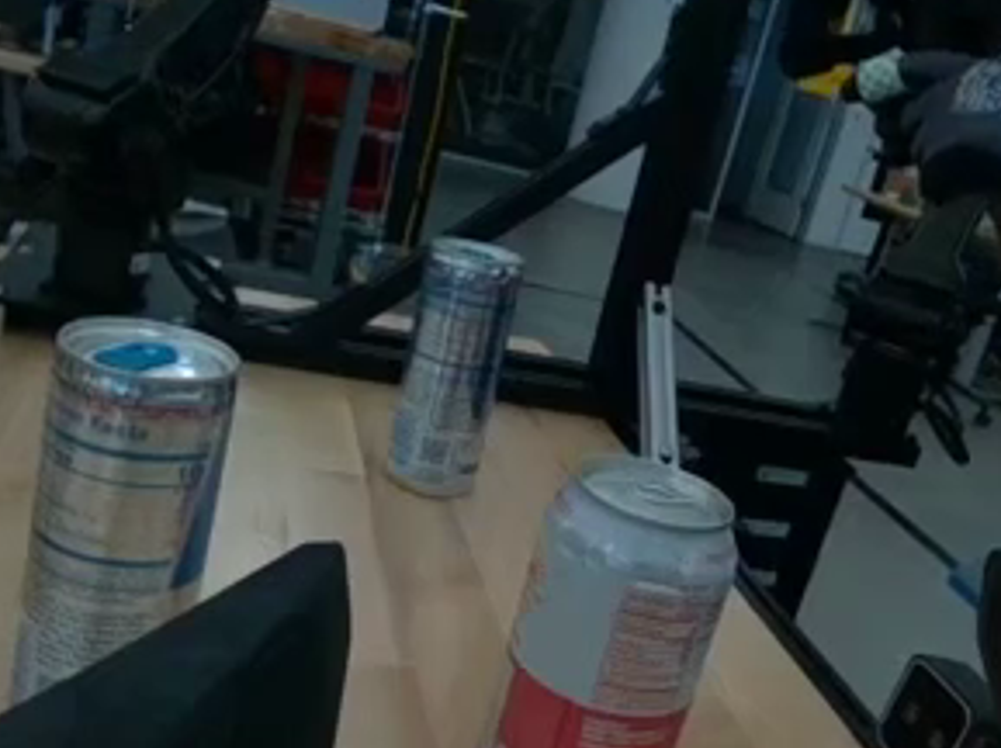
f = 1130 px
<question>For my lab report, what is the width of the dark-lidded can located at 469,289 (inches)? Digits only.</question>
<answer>1.8</answer>
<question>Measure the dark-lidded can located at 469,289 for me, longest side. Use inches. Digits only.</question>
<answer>5.6</answer>
